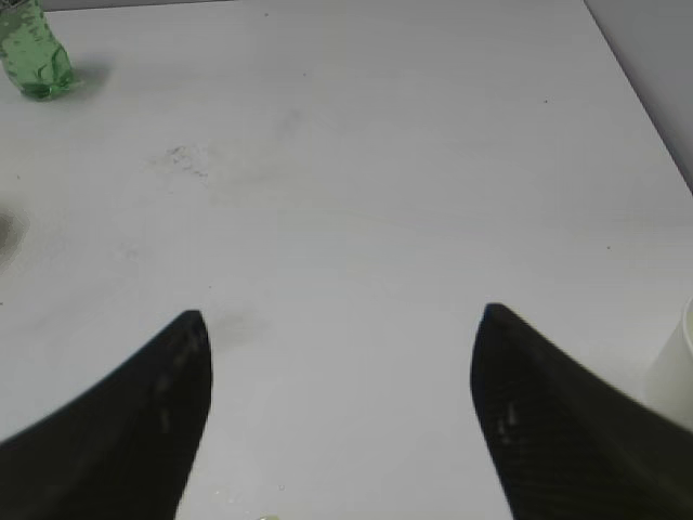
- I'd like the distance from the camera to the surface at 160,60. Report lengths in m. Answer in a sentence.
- The surface at 160,60 sits about 0.570 m away.
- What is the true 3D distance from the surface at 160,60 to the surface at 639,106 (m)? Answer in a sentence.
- That's roughly 0.480 m.
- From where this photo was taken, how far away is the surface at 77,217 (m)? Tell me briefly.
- Maybe 0.442 m.
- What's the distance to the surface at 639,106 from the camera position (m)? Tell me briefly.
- Close to 0.495 m.
